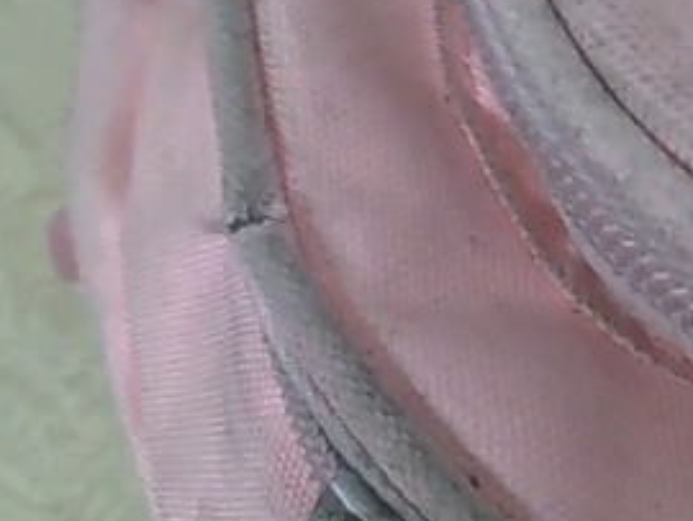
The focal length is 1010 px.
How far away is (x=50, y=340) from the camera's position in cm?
27.5

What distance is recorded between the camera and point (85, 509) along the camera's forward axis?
256 mm

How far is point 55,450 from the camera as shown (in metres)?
0.265

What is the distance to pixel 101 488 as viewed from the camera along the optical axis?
0.840 ft

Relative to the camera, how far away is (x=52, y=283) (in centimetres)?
28.0
